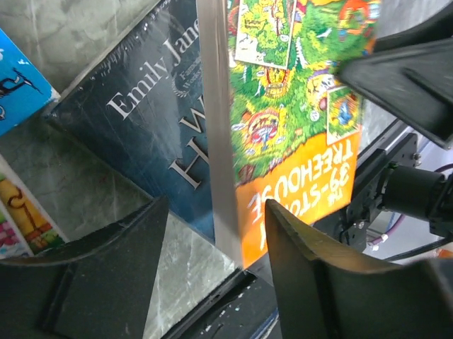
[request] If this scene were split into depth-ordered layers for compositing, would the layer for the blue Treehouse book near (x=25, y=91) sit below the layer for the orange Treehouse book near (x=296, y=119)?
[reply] No.
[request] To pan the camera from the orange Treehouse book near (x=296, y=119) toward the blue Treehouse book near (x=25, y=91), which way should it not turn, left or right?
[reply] Right.
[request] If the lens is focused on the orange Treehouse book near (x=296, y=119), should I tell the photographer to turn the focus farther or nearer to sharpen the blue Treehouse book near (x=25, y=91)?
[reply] Nearer.
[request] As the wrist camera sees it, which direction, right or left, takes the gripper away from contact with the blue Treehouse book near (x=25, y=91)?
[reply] Right.
